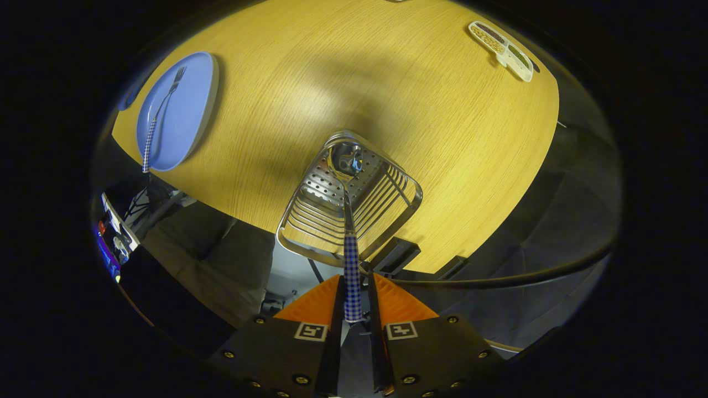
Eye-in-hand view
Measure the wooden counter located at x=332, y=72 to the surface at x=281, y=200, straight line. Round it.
The direct distance between the wooden counter located at x=332, y=72 and the surface at x=281, y=200 works out to 7 inches.
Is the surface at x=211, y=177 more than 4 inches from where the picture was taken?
yes
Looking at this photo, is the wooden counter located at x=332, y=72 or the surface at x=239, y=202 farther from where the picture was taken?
Between the wooden counter located at x=332, y=72 and the surface at x=239, y=202, the greater distance from the camera belongs to the surface at x=239, y=202.
